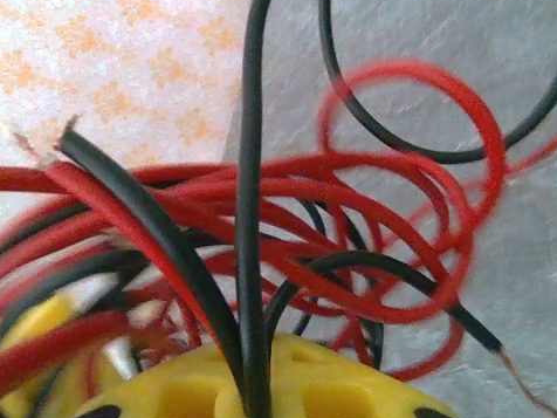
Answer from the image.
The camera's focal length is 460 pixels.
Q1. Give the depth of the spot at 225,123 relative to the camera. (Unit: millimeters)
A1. About 698 mm.

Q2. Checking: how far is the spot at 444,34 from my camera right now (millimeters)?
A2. The camera is 282 mm from the spot at 444,34.

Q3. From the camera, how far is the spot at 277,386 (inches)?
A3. Close to 2.8 in.

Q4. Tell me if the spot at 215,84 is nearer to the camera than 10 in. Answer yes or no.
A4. No.

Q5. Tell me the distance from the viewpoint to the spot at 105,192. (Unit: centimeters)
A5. 6.6 cm, roughly.

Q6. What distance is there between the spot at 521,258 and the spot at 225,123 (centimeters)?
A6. The distance is about 54.7 cm.

